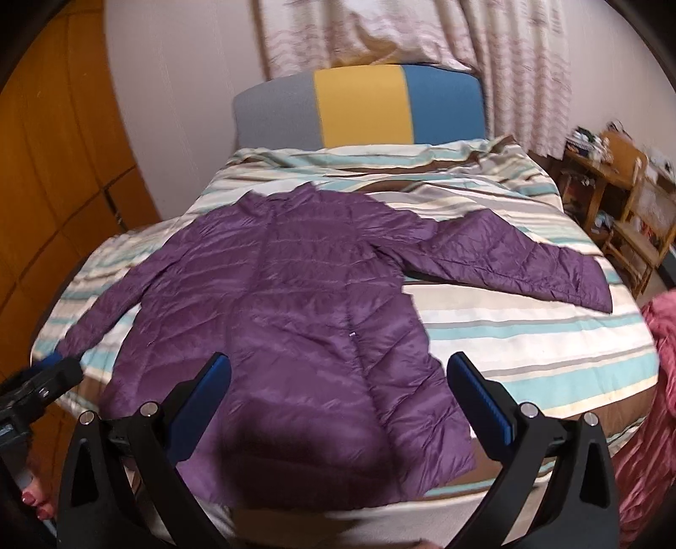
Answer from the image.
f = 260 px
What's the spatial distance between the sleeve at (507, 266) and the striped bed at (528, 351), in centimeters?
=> 14.7 cm
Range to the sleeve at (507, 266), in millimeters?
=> 354 mm
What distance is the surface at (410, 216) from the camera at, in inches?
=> 18.7 in
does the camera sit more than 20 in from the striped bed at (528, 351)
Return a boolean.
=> false
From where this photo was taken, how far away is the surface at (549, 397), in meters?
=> 0.214 m
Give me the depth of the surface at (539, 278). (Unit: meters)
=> 0.335 m
